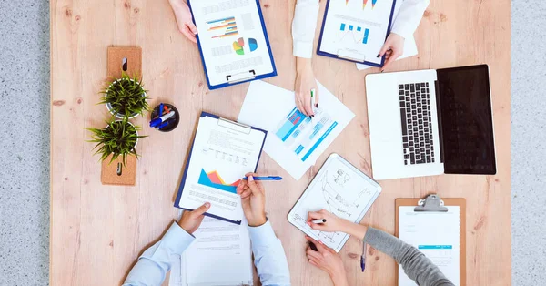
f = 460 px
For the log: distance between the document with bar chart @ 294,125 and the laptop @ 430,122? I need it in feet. 1.5
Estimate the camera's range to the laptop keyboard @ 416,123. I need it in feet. 5.0
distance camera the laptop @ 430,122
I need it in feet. 4.9
